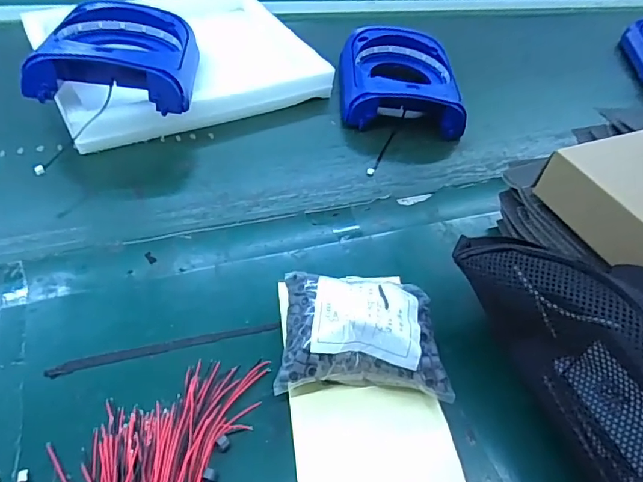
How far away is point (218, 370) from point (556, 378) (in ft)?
0.862

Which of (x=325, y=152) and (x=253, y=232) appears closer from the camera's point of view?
(x=253, y=232)

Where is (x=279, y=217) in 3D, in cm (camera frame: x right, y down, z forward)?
(-4.6, -2.6, 50.5)

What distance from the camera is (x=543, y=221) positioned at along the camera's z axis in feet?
1.569

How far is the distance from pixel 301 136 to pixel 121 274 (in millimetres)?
301

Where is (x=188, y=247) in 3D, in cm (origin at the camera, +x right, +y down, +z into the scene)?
(-13.1, 0.6, 46.1)

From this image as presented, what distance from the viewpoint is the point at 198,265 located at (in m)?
0.449

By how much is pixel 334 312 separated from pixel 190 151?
0.318 meters

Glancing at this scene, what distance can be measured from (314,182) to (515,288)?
0.272m

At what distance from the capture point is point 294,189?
0.549 metres

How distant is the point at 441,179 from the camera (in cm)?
58.2

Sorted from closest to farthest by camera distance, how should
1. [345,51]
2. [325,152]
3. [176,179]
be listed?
[176,179] < [325,152] < [345,51]

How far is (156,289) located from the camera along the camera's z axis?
1.391ft

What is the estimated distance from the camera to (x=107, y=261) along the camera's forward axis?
43.8cm

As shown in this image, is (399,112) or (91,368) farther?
(399,112)

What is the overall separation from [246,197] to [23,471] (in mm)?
320

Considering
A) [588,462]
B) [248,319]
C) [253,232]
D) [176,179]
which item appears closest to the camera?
[588,462]

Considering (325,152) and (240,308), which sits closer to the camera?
(240,308)

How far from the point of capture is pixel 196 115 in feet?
1.907

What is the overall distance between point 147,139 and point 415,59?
41.5cm

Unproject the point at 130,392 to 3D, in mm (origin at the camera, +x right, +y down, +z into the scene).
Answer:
(-146, 116, 357)

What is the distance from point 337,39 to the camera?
2.721 ft

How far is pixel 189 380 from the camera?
368 millimetres
